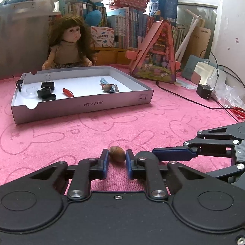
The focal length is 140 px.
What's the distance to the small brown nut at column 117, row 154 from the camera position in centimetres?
That's 15.8 cm.

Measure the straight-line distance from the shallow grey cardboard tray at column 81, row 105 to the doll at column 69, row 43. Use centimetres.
31.8 cm or so.

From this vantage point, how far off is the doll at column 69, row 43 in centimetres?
Roughly 41.3 cm from the viewpoint.

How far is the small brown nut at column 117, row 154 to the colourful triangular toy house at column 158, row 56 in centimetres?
Estimated: 46.7 cm.

